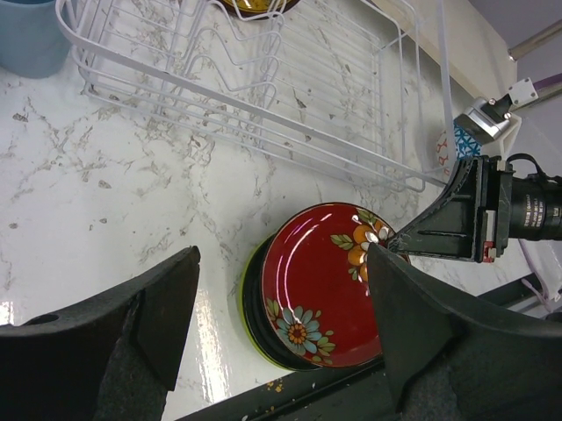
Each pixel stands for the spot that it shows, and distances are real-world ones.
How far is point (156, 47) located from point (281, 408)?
0.406m

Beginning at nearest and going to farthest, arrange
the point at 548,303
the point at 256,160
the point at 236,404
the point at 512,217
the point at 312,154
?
the point at 512,217 < the point at 236,404 < the point at 256,160 < the point at 312,154 < the point at 548,303

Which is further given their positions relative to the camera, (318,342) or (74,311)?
(318,342)

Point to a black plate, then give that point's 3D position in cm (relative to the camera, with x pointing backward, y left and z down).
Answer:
(256,314), at (-32.9, 2.8, 9.8)

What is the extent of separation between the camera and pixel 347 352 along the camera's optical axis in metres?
0.332

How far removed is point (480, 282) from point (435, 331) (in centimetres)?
57.1

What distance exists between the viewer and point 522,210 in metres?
0.308

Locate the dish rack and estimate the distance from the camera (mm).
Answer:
(264, 115), 289 mm

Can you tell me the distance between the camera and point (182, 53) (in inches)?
15.15

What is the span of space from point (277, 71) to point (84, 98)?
230 mm

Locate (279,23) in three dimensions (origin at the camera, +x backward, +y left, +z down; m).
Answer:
(-0.469, 0.008, -0.259)

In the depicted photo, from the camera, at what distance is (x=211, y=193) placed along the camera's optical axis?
14.28 inches

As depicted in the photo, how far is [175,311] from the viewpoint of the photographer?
0.384 ft

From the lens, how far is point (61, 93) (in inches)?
12.27

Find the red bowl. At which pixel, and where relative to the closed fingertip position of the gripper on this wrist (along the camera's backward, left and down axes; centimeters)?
(320, 284), offset (-19.3, -3.7, 5.4)

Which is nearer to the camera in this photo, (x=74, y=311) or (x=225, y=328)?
(x=74, y=311)

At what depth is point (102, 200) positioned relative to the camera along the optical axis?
30.9 centimetres

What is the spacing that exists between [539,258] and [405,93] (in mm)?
433

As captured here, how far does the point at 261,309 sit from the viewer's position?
0.331 metres

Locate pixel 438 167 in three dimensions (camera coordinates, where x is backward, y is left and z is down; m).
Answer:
(-0.553, -0.247, -0.071)
